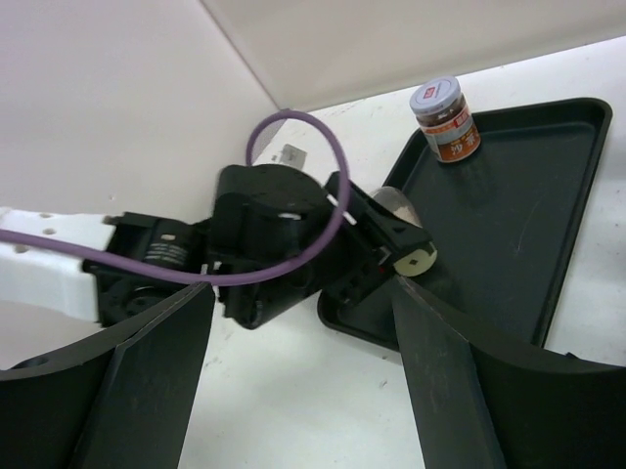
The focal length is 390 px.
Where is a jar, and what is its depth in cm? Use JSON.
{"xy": [437, 103], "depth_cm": 44.8}
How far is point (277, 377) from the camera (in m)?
0.450
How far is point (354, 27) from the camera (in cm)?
70.4
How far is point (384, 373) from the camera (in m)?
0.377
